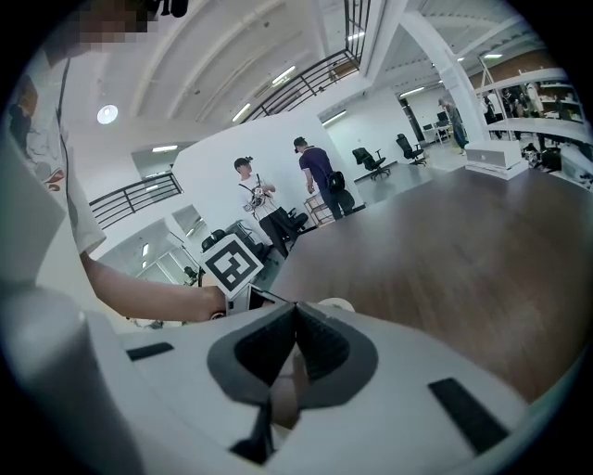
Is it the roll at (336,302) or the surface at (334,228) that's farther from the camera? surface at (334,228)
distance camera the surface at (339,235)
(Unit: centimeters) 61.0
How much depth separates the surface at (412,231) from the surface at (260,165)? (Unit: centimeters) 230.4
dist the roll at (336,302) to the surface at (412,231)? (Unit: centimeters) 32.4
Can you tell me which is farther away, the surface at (335,274) or the surface at (253,144)? surface at (253,144)
How far from the camera would you say the surface at (326,211) is? (Unit: centimeters) 274.2
